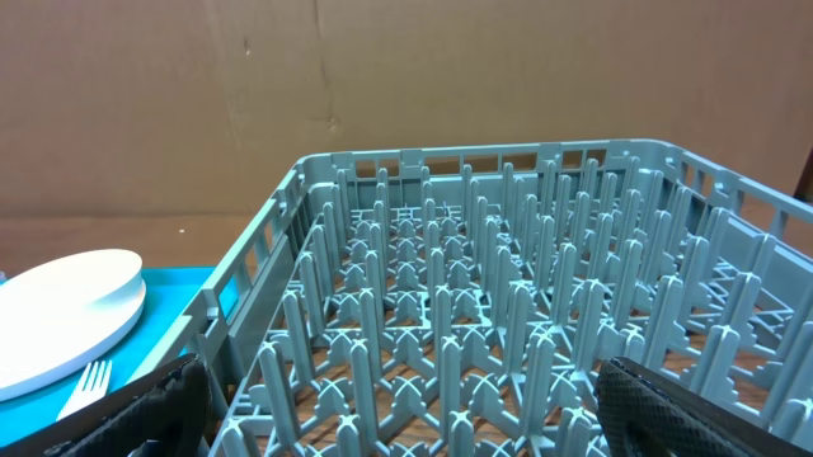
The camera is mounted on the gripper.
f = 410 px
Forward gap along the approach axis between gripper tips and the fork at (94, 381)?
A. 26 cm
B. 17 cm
B
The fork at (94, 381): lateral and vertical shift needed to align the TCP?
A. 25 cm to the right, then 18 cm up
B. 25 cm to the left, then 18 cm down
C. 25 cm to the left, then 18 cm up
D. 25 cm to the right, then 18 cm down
B
